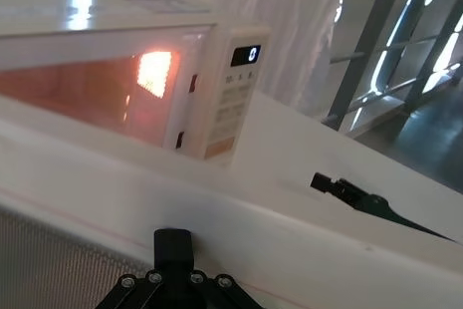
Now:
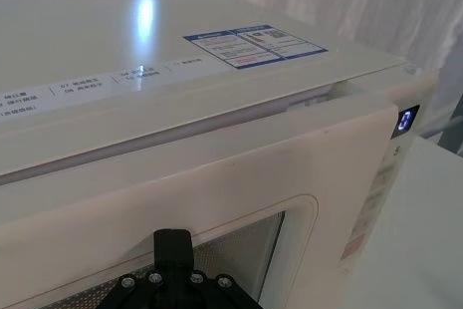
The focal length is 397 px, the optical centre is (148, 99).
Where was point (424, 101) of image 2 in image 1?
[264, 44]
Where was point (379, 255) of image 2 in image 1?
[250, 168]
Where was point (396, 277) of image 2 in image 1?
[259, 179]
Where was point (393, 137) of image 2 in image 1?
[246, 63]
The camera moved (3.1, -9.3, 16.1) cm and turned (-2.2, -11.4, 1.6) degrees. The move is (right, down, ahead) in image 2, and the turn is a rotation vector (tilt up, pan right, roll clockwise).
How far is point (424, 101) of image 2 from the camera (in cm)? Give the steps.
In image 1: (264, 44)
Lens distortion: small
Without the rotation = (264, 44) rotated by (2.2, 11.4, -1.6) degrees = (355, 18)
Disparity in y = 18 - 101 = -83 px
Pixels from centre = 18 - 99 = -81 px
Depth = (focal length * move down - pixels from centre * move ahead) / disparity = (397 * (-9.3) - (-81) * 16.1) / (-83) = (-3692.1 - (-1304.1)) / (-83) = -2388 / (-83) = 28.8 cm
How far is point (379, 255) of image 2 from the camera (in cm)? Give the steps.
In image 1: (250, 168)
Lens distortion: small
Without the rotation = (250, 168) rotated by (2.2, 11.4, -1.6) degrees = (341, 153)
Disparity in y = 153 - 255 = -102 px
Pixels from centre = 153 - 99 = 54 px
Depth = (focal length * move down - pixels from centre * move ahead) / disparity = (397 * (-9.3) - 54 * 16.1) / (-102) = (-3692.1 - 869.4) / (-102) = -4561.5 / (-102) = 44.7 cm
